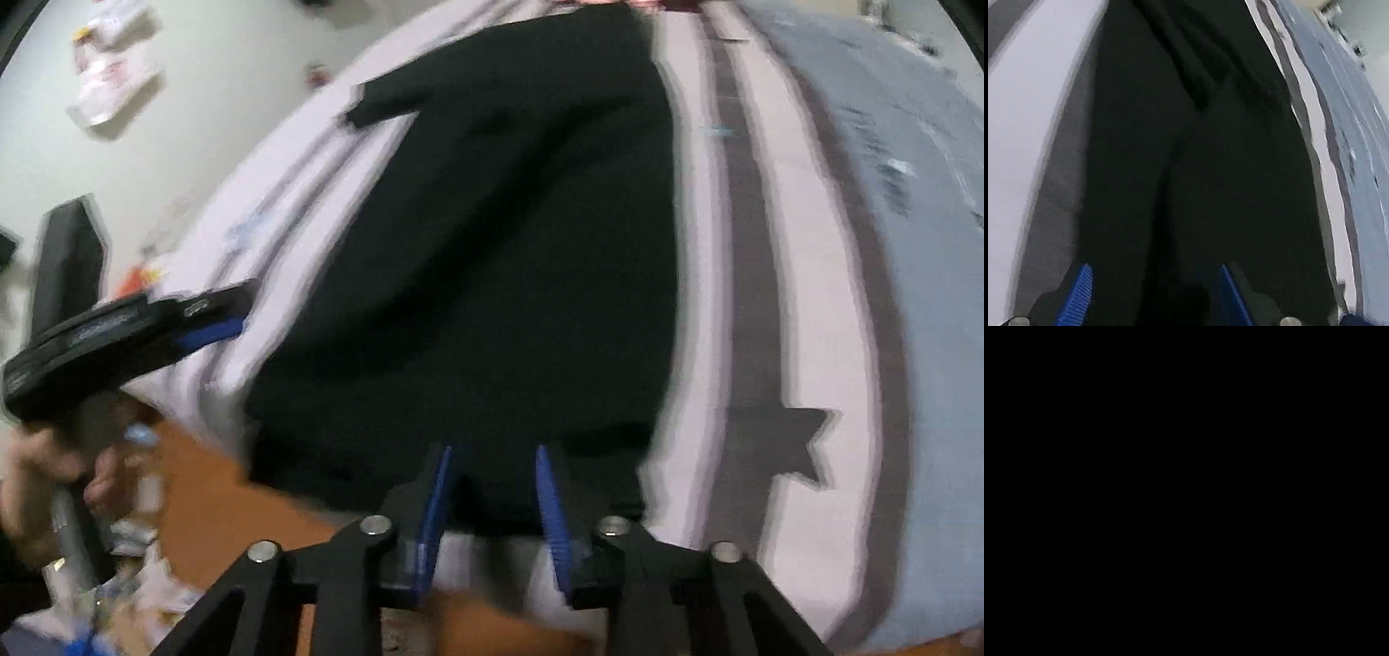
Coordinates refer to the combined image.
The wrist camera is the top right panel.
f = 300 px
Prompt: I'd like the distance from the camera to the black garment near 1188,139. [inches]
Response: 9.1 inches

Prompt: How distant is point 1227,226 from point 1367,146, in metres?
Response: 0.651 metres

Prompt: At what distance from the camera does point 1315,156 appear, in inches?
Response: 15.7 inches

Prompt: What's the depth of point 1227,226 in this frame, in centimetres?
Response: 20.7 centimetres

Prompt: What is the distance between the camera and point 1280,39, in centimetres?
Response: 58.5 centimetres

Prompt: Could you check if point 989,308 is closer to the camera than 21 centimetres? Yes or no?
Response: yes

